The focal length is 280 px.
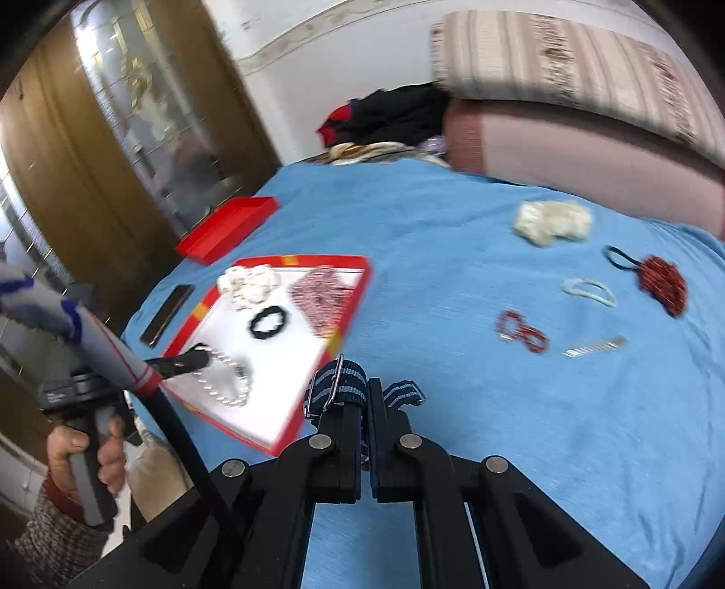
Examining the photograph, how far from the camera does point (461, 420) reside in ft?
0.717

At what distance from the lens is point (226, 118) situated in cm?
85.5

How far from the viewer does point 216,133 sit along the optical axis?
0.858m

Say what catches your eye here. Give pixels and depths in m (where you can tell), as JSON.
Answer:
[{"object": "red bracelet", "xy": [521, 333]}, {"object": "cream scrunchie", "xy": [551, 222], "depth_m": 0.300}, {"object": "blue striped strap", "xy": [343, 386], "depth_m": 0.106}, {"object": "tray", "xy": [290, 435]}, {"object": "blue cloth", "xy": [453, 408], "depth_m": 0.228}, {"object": "red beaded hair tie", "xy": [662, 283]}]

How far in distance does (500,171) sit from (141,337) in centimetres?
83.3

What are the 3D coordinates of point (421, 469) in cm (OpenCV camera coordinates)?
(1.7, 4.3, 6.5)

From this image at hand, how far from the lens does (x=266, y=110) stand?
951 mm

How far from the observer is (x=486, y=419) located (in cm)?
21.1

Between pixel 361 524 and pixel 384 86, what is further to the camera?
pixel 384 86

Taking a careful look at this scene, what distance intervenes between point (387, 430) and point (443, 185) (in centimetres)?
52.6

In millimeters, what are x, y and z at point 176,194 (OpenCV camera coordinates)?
(-690, -446, 825)

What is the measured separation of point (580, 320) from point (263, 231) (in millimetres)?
601

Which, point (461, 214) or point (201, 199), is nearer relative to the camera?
point (461, 214)

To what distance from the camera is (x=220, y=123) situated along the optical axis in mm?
848

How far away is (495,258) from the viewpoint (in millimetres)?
327

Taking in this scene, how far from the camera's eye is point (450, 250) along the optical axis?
36.2 cm

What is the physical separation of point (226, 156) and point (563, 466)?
131.9 centimetres

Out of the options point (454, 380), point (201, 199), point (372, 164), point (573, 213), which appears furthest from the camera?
point (201, 199)
